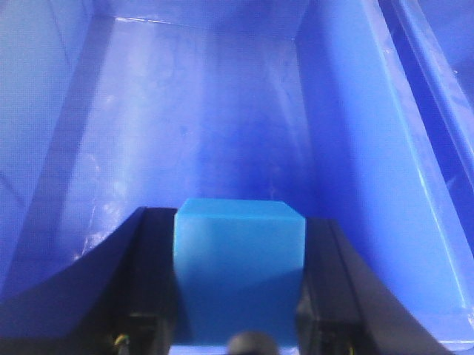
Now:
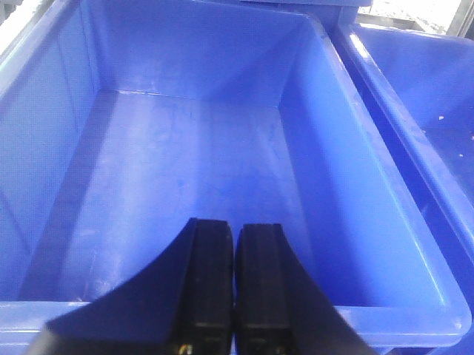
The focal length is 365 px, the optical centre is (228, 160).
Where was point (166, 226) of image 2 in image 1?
[167, 178]
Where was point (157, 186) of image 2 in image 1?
[158, 133]
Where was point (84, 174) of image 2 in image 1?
[79, 117]
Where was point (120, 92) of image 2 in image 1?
[117, 18]
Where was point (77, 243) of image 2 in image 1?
[74, 195]
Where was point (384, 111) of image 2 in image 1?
[419, 60]
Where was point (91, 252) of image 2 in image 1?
[89, 205]
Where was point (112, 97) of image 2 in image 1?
[109, 24]
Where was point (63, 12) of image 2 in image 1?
out of view
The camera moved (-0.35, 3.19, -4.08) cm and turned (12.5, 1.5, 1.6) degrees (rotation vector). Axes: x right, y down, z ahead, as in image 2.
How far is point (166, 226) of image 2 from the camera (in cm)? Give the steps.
Match in image 1: (167, 178)
Lens distortion: small
Without the rotation = (167, 178) rotated by (-12.5, -1.5, -1.6) degrees = (156, 262)
Shift in y = 262 - 226 = 36 px
Pixels from centre = 262 - 160 = 102 px
Depth = (focal length * move down - pixels from centre * move ahead) / shift = (365 * 3.19 - 102 * (-4.08)) / 36 = (1164.35 - (-416.16)) / 36 = 1580.51 / 36 = 43.9 cm
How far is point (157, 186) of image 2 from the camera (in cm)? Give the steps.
Match in image 1: (158, 133)
Lens distortion: small
Without the rotation = (158, 133) rotated by (-12.5, -1.5, -1.6) degrees = (148, 215)
Shift in y = 215 - 186 = 29 px
Pixels from centre = 215 - 160 = 55 px
Depth = (focal length * move down - pixels from centre * move ahead) / shift = (365 * 3.19 - 55 * (-4.08)) / 29 = (1164.35 - (-224.4)) / 29 = 1388.75 / 29 = 47.9 cm
